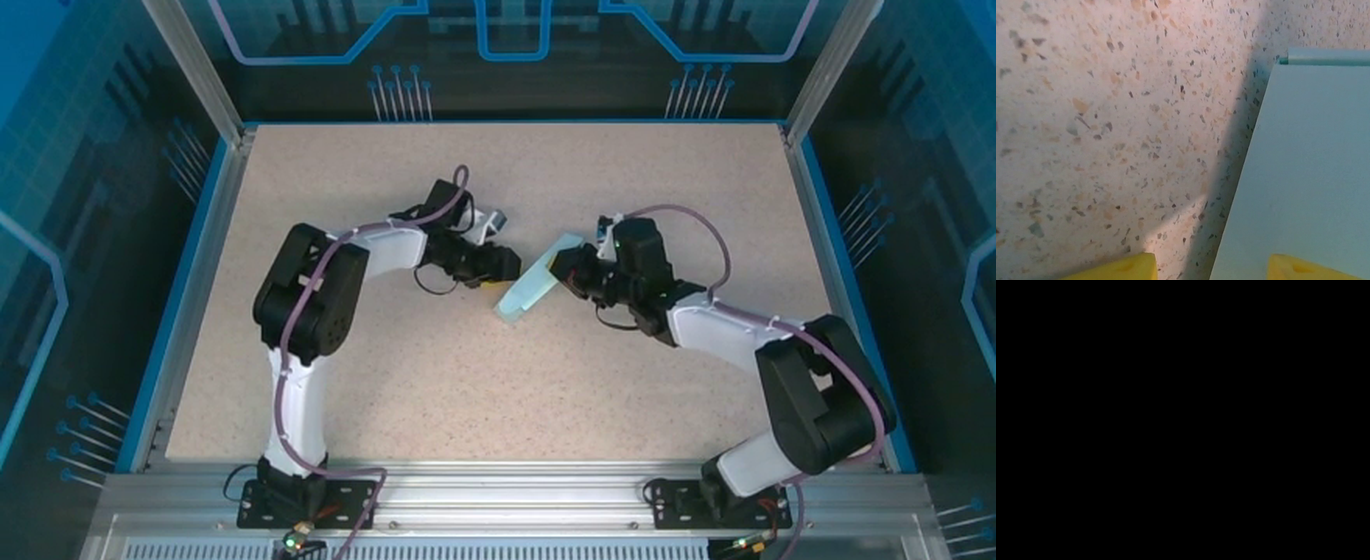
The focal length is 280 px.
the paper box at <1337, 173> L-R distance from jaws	0.05m to the right
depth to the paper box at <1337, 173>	0.10m
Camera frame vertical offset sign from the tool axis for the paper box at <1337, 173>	up
